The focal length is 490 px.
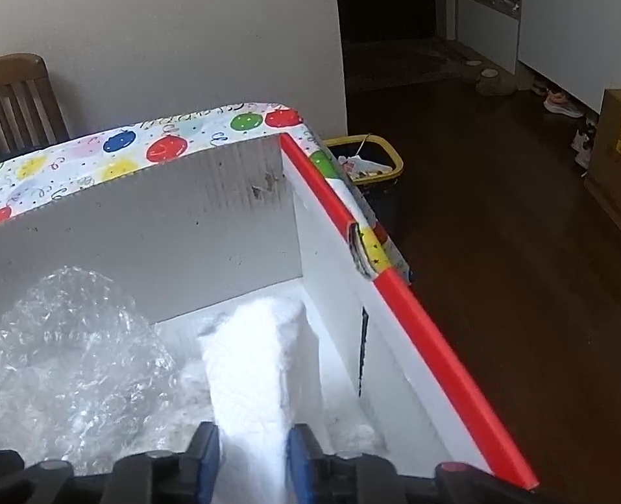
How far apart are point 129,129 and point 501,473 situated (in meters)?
0.51

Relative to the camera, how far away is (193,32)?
105.0 cm

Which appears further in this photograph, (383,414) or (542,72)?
(542,72)

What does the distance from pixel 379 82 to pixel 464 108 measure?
0.43 meters

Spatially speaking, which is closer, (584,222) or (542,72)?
(584,222)

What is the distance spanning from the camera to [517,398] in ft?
3.29

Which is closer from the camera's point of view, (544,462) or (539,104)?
(544,462)

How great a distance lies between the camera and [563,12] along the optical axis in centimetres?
166.3

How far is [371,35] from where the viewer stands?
102.58 inches

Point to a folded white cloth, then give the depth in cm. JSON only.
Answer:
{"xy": [261, 373], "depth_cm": 14.5}

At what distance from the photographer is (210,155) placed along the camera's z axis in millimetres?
237

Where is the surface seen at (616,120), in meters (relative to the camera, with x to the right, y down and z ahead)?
(0.985, -0.455, 1.293)

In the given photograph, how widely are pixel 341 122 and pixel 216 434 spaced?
4.150 ft

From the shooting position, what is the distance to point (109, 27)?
98.0 centimetres

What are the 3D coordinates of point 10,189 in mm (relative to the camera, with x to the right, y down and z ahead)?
(-317, -78, 445)

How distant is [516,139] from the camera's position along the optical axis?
1.85 meters

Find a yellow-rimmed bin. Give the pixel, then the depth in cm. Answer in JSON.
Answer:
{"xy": [365, 159], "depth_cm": 131.1}

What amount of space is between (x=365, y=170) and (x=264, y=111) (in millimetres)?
765

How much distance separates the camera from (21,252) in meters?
0.22
